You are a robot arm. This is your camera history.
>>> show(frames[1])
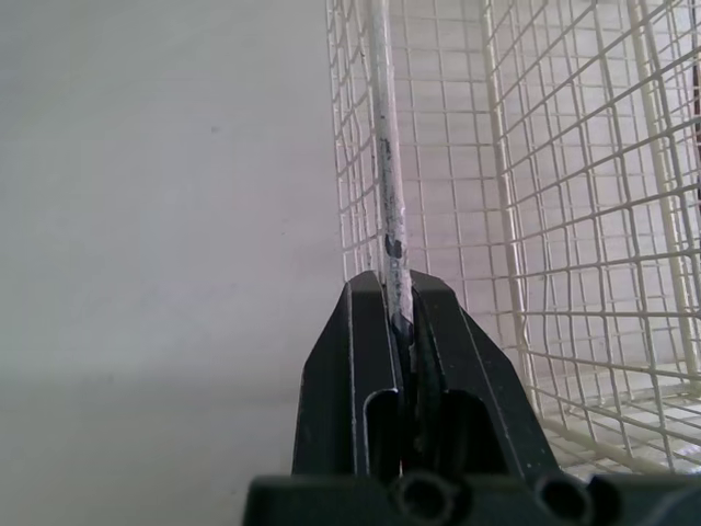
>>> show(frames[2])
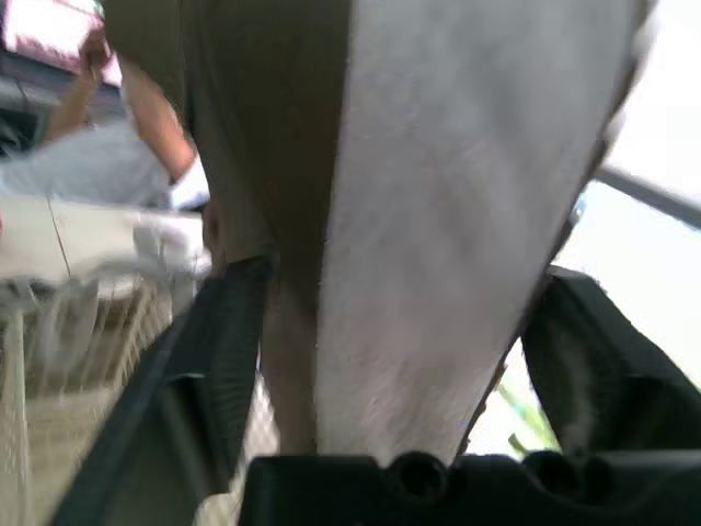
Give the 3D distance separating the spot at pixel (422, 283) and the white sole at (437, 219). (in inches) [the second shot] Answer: 0.5 in.
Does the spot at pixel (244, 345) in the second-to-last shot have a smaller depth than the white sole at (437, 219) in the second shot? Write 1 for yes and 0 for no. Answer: 0
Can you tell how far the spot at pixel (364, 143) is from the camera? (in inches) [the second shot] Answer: 2.8 in.
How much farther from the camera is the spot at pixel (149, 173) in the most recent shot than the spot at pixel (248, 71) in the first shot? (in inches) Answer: 30.1 in.
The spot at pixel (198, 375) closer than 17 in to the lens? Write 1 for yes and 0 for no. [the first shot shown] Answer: 1
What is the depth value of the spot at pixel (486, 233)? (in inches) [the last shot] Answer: 3.0 in.
